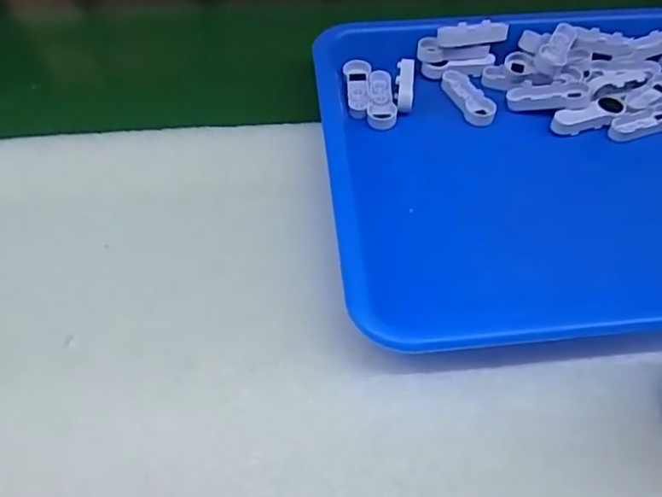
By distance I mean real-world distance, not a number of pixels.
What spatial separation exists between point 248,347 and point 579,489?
16.3cm

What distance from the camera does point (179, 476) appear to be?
0.256m

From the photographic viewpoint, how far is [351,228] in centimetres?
30.8

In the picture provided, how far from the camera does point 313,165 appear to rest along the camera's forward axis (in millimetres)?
366

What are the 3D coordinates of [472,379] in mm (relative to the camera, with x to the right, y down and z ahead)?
(69, 64, 287)

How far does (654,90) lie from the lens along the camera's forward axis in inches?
15.88

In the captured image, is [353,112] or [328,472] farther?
[353,112]

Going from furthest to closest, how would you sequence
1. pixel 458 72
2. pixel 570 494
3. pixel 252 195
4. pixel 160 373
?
pixel 458 72, pixel 252 195, pixel 160 373, pixel 570 494

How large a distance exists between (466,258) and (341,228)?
0.237ft

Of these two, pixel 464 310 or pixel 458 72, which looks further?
pixel 458 72

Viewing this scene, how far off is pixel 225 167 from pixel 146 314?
108 mm

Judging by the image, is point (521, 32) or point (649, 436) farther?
point (521, 32)

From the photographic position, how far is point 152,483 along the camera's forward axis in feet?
0.834

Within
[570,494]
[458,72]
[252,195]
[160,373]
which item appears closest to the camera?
[570,494]

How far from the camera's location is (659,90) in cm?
40.4

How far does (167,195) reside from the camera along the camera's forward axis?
1.154 ft

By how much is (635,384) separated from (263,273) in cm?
19.3

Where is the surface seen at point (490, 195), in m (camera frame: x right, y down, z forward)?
(0.097, -0.033, 0.360)

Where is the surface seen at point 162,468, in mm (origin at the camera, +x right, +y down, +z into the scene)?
(-74, 96, 258)

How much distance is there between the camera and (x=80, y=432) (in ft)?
0.879

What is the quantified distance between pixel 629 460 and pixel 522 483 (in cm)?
5.0

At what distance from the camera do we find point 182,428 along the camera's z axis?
0.270 m

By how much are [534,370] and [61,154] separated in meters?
0.299
